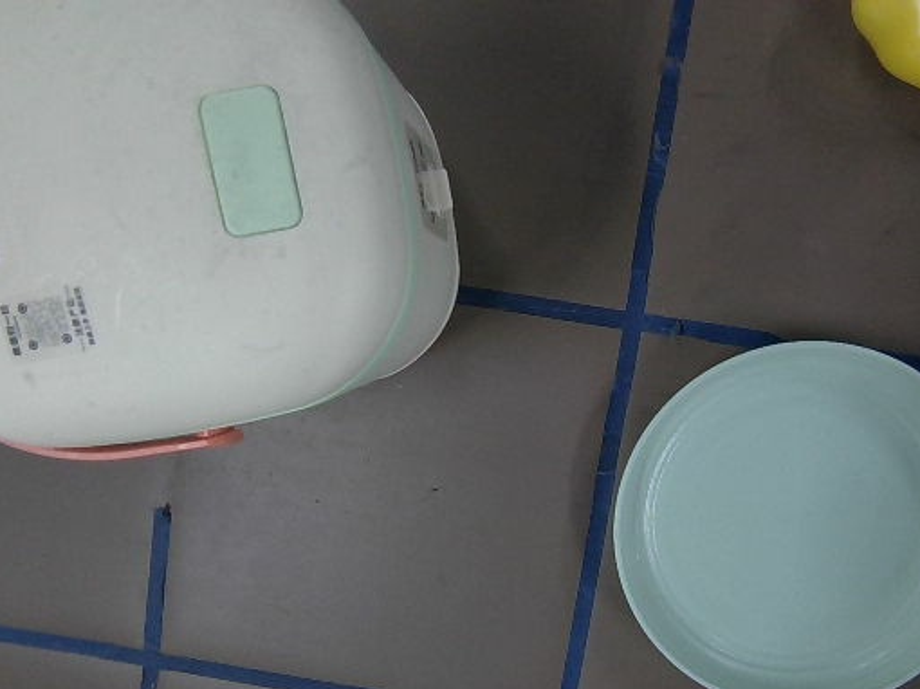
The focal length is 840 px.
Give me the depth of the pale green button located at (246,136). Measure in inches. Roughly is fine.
10 in.
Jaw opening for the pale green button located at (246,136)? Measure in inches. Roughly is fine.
1 in.
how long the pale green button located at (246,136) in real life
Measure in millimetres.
44 mm.
